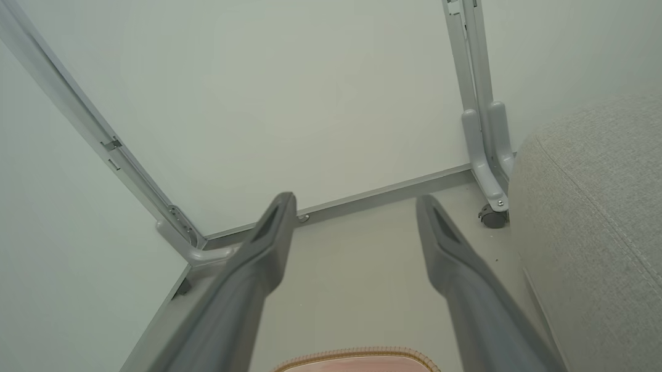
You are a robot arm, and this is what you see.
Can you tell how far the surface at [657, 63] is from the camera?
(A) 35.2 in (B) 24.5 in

B

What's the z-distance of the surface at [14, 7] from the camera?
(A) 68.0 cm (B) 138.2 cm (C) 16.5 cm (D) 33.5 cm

A

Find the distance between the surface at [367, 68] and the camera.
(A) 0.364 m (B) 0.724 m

B

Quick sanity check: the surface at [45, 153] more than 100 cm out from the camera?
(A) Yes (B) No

B

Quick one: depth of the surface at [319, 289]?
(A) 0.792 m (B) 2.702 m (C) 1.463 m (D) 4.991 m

A

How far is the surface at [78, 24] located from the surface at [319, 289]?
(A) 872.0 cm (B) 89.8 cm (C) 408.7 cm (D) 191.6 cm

B

